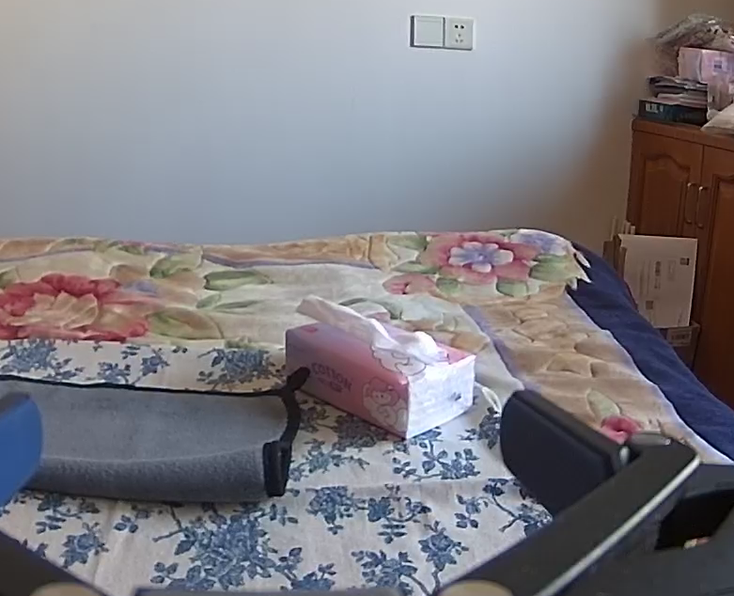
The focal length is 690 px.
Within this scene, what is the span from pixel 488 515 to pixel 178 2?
1.545 meters

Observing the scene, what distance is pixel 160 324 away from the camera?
0.815 meters

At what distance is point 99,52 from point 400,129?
0.803 meters

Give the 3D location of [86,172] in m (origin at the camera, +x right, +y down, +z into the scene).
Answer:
(-0.728, -0.323, 1.696)

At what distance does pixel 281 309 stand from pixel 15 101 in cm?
121.6

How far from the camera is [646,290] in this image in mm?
1600

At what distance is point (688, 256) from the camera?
151.6cm

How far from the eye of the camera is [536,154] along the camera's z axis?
1.804 meters

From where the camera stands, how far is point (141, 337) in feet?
2.521

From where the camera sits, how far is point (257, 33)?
5.365 feet

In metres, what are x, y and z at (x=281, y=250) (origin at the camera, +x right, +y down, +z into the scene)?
(-0.129, -0.072, 1.053)

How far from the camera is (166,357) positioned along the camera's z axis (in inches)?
25.97

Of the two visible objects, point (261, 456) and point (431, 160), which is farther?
point (431, 160)

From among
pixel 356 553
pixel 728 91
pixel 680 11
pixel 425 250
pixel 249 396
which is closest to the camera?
pixel 356 553

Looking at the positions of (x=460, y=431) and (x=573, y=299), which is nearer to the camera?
(x=460, y=431)

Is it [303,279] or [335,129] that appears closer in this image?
[303,279]

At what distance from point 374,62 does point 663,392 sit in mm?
1254

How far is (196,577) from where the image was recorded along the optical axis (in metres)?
0.360

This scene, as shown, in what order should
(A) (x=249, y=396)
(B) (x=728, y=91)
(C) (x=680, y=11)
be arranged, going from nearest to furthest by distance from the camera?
(A) (x=249, y=396), (B) (x=728, y=91), (C) (x=680, y=11)

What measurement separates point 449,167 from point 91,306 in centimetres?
116.4

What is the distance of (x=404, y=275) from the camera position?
1008 millimetres

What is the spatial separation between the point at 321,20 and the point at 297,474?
142.0 centimetres

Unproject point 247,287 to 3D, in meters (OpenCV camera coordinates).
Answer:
(-0.165, -0.015, 0.958)
